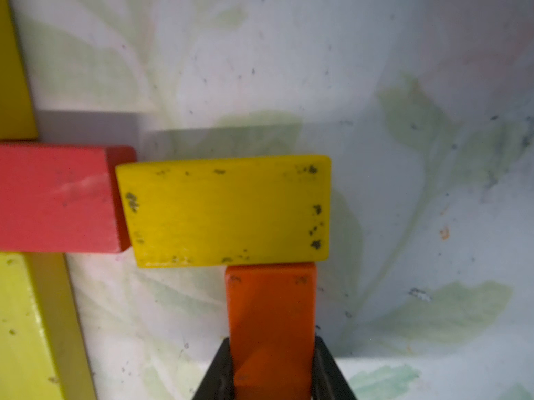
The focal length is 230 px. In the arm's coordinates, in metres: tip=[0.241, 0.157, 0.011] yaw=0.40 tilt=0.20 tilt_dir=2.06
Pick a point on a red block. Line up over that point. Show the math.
Red block: pixel (22, 196)
Going straight down, the gripper lands at: (265, 344)
Gap right in the image: about -0.069 m
Gap up in the image: about 0.060 m
Image right, in the arm's axes = (cos(yaw), sin(yaw)) = (cos(0.40), sin(0.40)) = (0.921, 0.389)
Image up, in the arm's axes = (-sin(yaw), cos(yaw)) = (-0.389, 0.921)
Move = gap right * image right + gap up * image up = -0.069 * (0.921, 0.389) + 0.060 * (-0.389, 0.921) = (-0.087, 0.028) m
Goal = tip + move = (0.241, 0.157) + (-0.087, 0.028) = (0.154, 0.185) m
Length of the move = sqrt((-0.087)^2 + 0.028^2) = 0.091 m
Lined up before moving (within 0.02 m)? 0.091 >= 0.02, so no
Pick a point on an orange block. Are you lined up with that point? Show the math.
Orange block: pixel (271, 303)
Going straight down, the gripper lands at: (265, 344)
Gap right in the image: about 0.001 m
Gap up in the image: about 0.029 m
Image right, in the arm's axes = (cos(yaw), sin(yaw)) = (cos(0.40), sin(0.40)) = (0.921, 0.389)
Image up, in the arm's axes = (-sin(yaw), cos(yaw)) = (-0.389, 0.921)
Move = gap right * image right + gap up * image up = 0.001 * (0.921, 0.389) + 0.029 * (-0.389, 0.921) = (-0.010, 0.027) m
Goal = tip + move = (0.241, 0.157) + (-0.010, 0.027) = (0.231, 0.184) m
Length of the move = sqrt((-0.010)^2 + 0.027^2) = 0.029 m
Lined up (within 0.02 m)? 0.029 >= 0.02, so no
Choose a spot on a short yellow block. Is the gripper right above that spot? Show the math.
Short yellow block: pixel (226, 211)
Going straight down, the gripper lands at: (265, 344)
Gap right in the image: about -0.012 m
Gap up in the image: about 0.056 m
Image right, in the arm's axes = (cos(yaw), sin(yaw)) = (cos(0.40), sin(0.40)) = (0.921, 0.389)
Image up, in the arm's axes = (-sin(yaw), cos(yaw)) = (-0.389, 0.921)
Move = gap right * image right + gap up * image up = -0.012 * (0.921, 0.389) + 0.056 * (-0.389, 0.921) = (-0.033, 0.047) m
Goal = tip + move = (0.241, 0.157) + (-0.033, 0.047) = (0.208, 0.204) m
Length of the move = sqrt((-0.033)^2 + 0.047^2) = 0.057 m
Lined up (within 0.02 m)? 0.057 >= 0.02, so no
